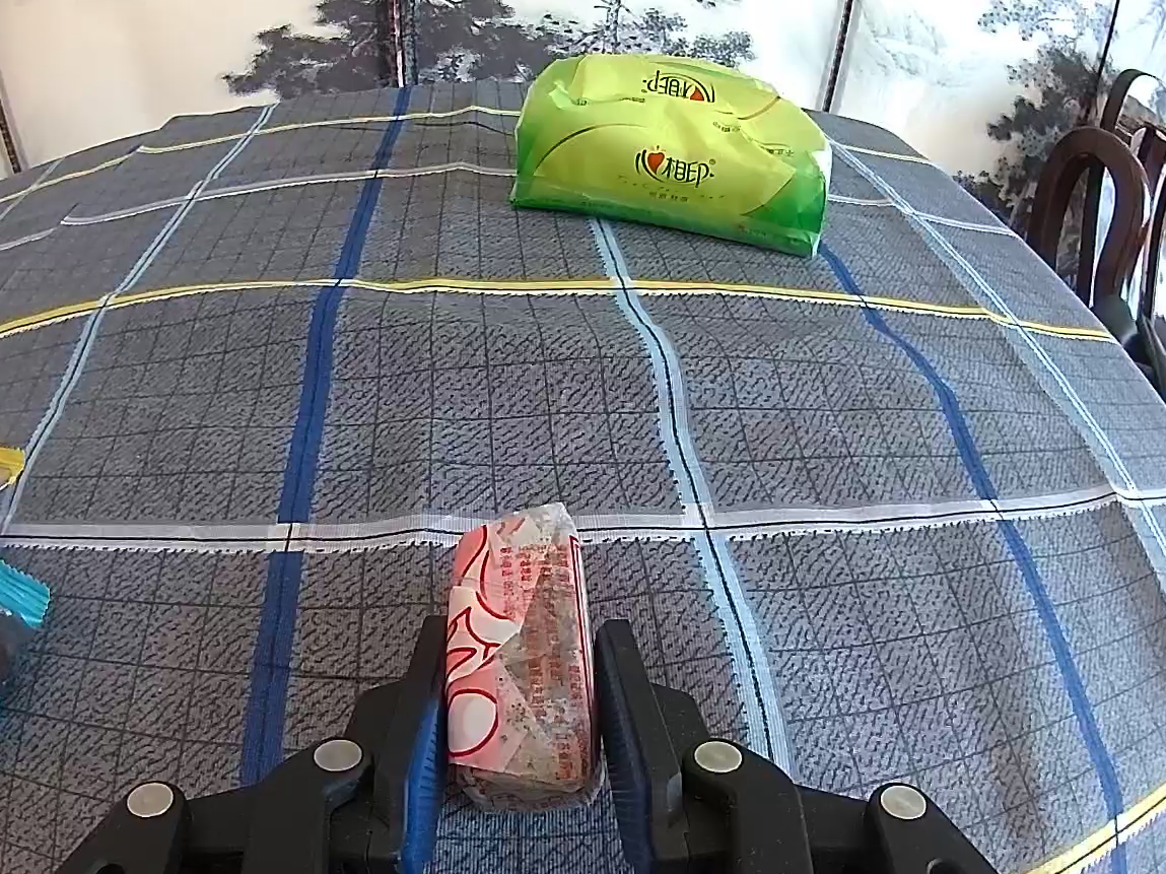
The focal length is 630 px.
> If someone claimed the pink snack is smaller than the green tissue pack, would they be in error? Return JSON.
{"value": "no"}
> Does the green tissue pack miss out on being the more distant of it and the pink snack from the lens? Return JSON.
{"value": "no"}
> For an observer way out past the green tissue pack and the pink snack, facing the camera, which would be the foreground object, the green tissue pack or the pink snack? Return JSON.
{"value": "the green tissue pack"}
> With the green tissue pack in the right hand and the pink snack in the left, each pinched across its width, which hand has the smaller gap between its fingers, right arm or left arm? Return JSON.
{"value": "left arm"}
